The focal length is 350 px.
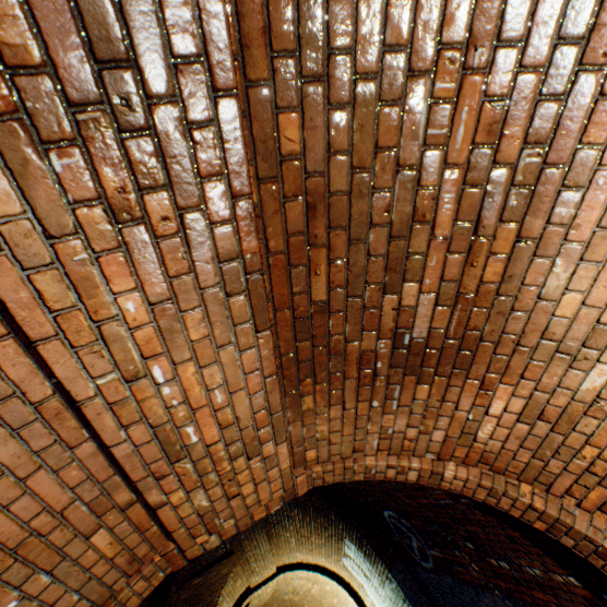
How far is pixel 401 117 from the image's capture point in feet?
4.21

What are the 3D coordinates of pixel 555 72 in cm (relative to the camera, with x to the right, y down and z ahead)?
(85, -78, 117)

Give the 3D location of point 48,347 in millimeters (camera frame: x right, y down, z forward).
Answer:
(-838, 147, 1170)

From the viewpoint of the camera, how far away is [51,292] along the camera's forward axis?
109cm

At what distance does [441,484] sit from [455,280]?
6.16 ft

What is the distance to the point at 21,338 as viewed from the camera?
3.99 feet

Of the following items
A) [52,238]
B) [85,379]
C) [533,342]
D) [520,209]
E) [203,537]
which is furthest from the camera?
[203,537]

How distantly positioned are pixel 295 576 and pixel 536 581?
10.4m

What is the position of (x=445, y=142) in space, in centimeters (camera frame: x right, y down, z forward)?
(55, -62, 133)

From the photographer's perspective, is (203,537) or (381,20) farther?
(203,537)

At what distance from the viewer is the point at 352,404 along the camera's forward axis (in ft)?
7.56

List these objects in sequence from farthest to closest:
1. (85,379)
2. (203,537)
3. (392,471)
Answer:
(392,471), (203,537), (85,379)

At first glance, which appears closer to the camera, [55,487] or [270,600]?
[55,487]

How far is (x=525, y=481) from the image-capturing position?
248 centimetres

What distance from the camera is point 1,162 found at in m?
0.88

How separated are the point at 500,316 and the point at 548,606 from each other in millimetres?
3465

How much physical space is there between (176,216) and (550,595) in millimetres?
4533

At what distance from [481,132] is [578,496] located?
2.48m

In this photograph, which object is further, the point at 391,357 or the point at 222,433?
the point at 391,357

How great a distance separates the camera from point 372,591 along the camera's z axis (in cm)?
858

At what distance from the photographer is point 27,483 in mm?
1451

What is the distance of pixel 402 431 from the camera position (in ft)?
8.24

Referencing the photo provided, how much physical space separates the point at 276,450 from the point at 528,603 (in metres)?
3.55
